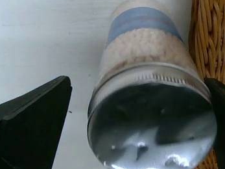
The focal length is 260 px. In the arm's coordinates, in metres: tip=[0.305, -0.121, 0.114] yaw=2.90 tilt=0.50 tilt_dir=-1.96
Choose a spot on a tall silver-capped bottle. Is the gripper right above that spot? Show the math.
Tall silver-capped bottle: pixel (150, 119)
Going straight down, the gripper lands at: (135, 83)
Error right in the image ≈ 0.004 m
Error up in the image ≈ 0.008 m (as if seen from straight overhead; perspective puts the point's pixel below the landing spot)
Image right, in the arm's axes = (cos(yaw), sin(yaw)) = (cos(2.90), sin(2.90)) = (-0.971, 0.239)
Image up, in the arm's axes = (-sin(yaw), cos(yaw)) = (-0.239, -0.971)
Move = error right × image right + error up × image up = 0.004 × (-0.971, 0.239) + 0.008 × (-0.239, -0.971) = (-0.006, -0.007) m
New position = tip + move = (0.305, -0.121) + (-0.006, -0.007) = (0.299, -0.128) m
Distance to move = √((-0.006)² + (-0.007)²) = 0.009 m
Lined up (within 0.02 m)? 0.009 < 0.02, so yes
